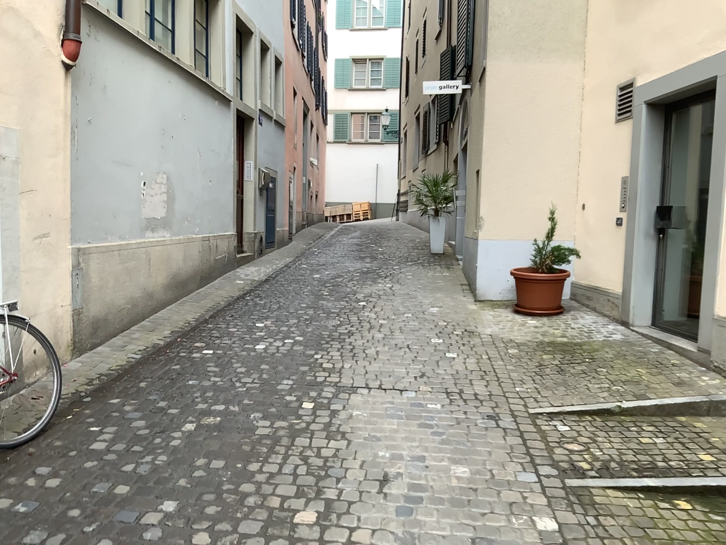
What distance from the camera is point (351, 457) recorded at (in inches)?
124

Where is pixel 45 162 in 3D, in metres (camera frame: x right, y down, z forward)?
(-2.05, -0.73, 3.98)

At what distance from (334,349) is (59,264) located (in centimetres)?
215

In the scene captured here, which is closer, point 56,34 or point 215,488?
point 215,488

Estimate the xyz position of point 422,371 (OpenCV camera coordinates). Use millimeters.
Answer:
(488, 737, 4508)

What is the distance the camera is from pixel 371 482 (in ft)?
9.45

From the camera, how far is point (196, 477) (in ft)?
9.51

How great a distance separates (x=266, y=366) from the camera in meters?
4.57

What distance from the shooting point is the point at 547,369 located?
4.68m

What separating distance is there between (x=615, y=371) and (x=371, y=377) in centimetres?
191

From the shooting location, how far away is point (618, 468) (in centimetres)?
312

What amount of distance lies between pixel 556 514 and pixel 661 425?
1413 mm

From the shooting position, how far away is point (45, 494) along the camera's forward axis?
267cm

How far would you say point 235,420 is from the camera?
3.59 metres

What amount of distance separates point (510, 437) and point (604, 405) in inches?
33.3

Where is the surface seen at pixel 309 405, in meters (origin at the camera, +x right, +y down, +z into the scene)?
(-0.30, 0.84, 3.81)

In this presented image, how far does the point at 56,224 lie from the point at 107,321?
109cm

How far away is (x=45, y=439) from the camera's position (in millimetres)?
3229

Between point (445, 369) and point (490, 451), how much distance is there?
135 cm
